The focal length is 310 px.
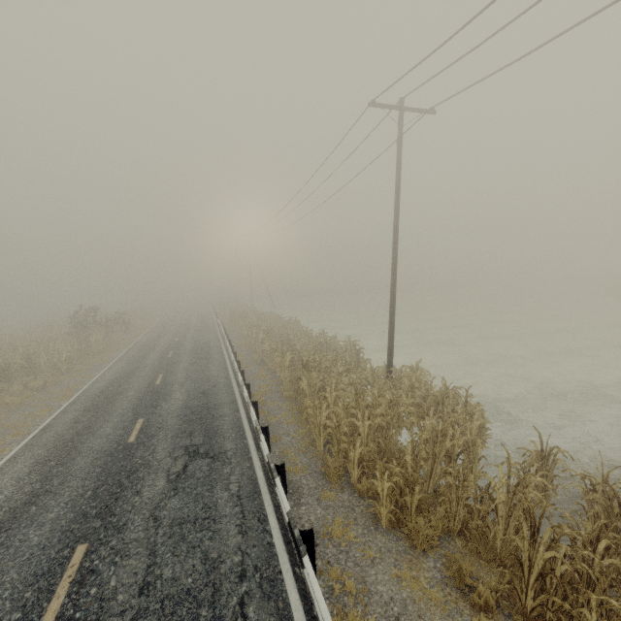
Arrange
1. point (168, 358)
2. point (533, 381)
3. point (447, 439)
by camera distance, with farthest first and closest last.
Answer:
point (168, 358) → point (533, 381) → point (447, 439)

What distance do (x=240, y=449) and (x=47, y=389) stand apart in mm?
13924

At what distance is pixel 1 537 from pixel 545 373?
69.6 feet

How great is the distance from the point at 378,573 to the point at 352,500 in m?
1.83

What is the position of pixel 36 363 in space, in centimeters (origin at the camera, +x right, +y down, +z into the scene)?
(-1653, 319, 1872)

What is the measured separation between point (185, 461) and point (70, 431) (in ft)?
18.2

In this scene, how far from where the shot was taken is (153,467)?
28.1 feet

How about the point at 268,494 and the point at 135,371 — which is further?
the point at 135,371

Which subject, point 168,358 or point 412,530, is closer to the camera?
point 412,530

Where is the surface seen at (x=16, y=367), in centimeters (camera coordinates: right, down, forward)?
(-1703, 329, 1802)

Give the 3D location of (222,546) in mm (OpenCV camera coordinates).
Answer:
(-1684, 4530, 5953)

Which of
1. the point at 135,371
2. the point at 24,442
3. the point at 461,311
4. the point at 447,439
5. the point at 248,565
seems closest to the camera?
the point at 248,565

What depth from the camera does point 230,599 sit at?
4977 millimetres

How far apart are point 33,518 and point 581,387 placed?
19.8 m

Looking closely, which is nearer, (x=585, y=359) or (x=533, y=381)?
(x=533, y=381)

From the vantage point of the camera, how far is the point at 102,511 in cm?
696

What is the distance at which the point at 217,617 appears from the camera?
185 inches

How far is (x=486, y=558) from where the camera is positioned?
568 cm

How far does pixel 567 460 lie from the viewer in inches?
344

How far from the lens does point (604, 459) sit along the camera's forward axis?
8.70 metres
